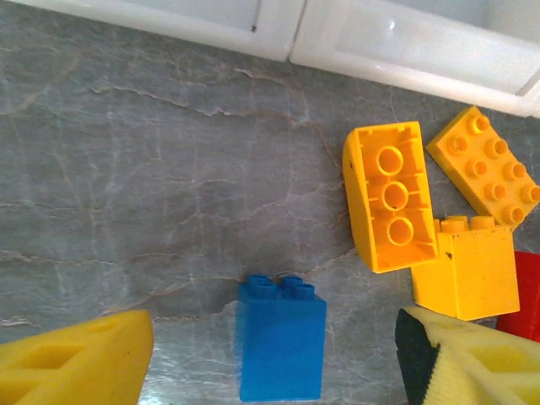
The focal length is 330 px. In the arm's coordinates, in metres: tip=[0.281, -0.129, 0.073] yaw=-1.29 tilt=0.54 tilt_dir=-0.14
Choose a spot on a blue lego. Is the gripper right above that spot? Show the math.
Blue lego: at (280, 316)
Spot straight below the gripper: (249, 297)
Offset right in the image ≈ 0.011 m
Offset up in the image ≈ -0.007 m
Image right, in the arm's axes = (cos(yaw), sin(yaw)) = (cos(-1.29), sin(-1.29)) = (0.277, -0.961)
Image up, in the arm's axes = (-sin(yaw), cos(yaw)) = (0.961, 0.277)
Move = offset right × image right + offset up × image up = 0.011 × (0.277, -0.961) + (-0.007) × (0.961, 0.277) = (-0.004, -0.013) m
Goal = tip + move = (0.281, -0.129) + (-0.004, -0.013) = (0.277, -0.142) m
Distance to move = √((-0.004)² + (-0.013)²) = 0.014 m
Lined up (within 0.02 m)? 0.014 < 0.02, so yes
